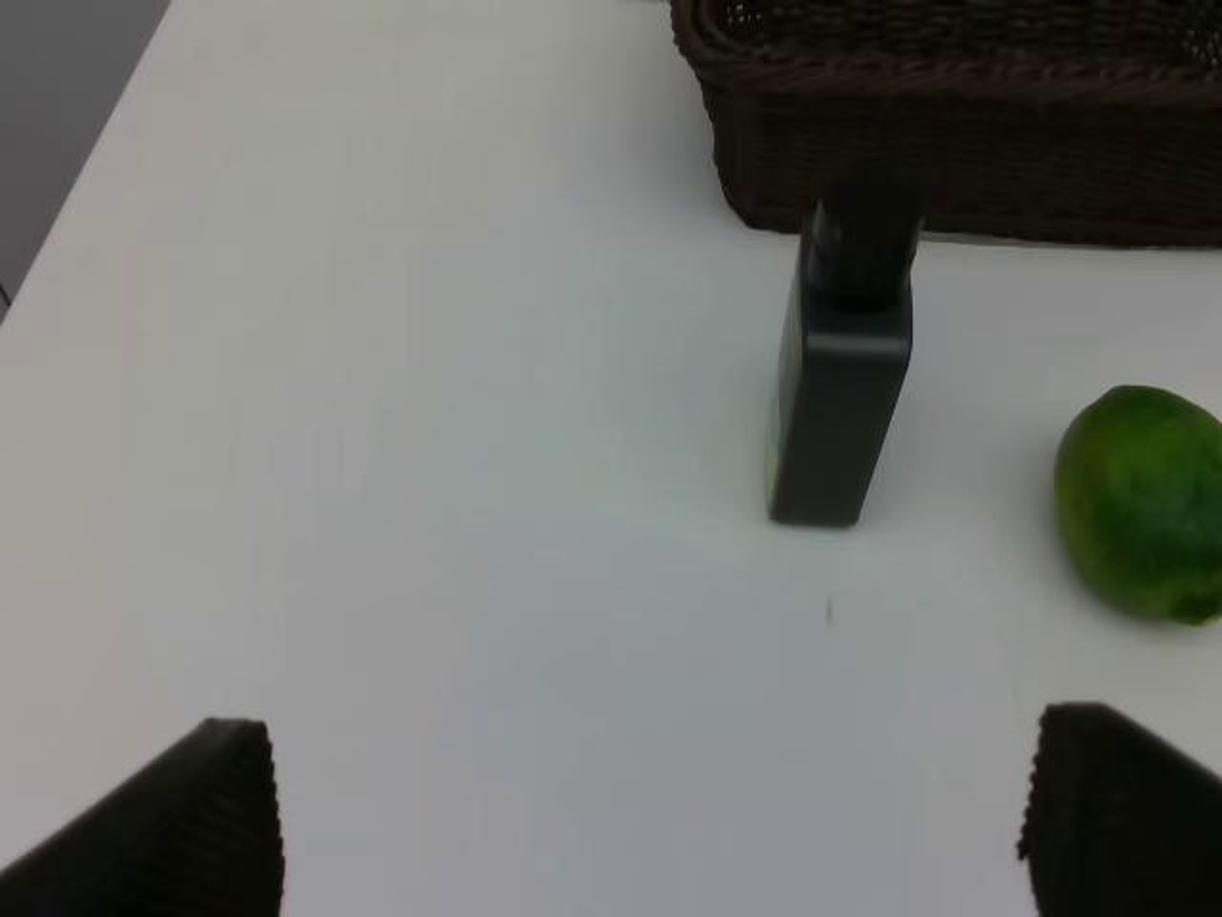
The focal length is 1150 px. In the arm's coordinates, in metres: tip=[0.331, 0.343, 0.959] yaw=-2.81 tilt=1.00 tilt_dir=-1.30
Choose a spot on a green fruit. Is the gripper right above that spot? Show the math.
Green fruit: at (1144, 501)
Spot straight below the gripper: below the picture
Gap right in the picture ≈ 0.188 m
Gap up in the picture ≈ 0.158 m
Picture right, in the arm's axes = (cos(yaw), sin(yaw)) = (cos(-2.81), sin(-2.81)) = (-0.946, -0.326)
Picture up, in the arm's axes = (-sin(yaw), cos(yaw)) = (0.326, -0.946)
Move = gap right × picture right + gap up × picture up = 0.188 × (-0.946, -0.326) + 0.158 × (0.326, -0.946) = (-0.126, -0.211) m
Goal = tip + move = (0.331, 0.343) + (-0.126, -0.211) = (0.205, 0.132) m
Distance to move = √((-0.126)² + (-0.211)²) = 0.246 m
Lined up (within 0.02 m)? 0.246 ≥ 0.02, so no
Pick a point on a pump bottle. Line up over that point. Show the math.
Pump bottle: at (841, 381)
Spot straight below the gripper: below the picture
Gap right in the picture ≈ 0.082 m
Gap up in the picture ≈ 0.177 m
Picture right, in the arm's axes = (cos(yaw), sin(yaw)) = (cos(-2.81), sin(-2.81)) = (-0.946, -0.326)
Picture up, in the arm's axes = (-sin(yaw), cos(yaw)) = (0.326, -0.946)
Move = gap right × picture right + gap up × picture up = 0.082 × (-0.946, -0.326) + 0.177 × (0.326, -0.946) = (-0.020, -0.194) m
Goal = tip + move = (0.331, 0.343) + (-0.020, -0.194) = (0.311, 0.149) m
Distance to move = √((-0.020)² + (-0.194)²) = 0.195 m
Lined up to begin with (within 0.02 m)? 0.195 ≥ 0.02, so no
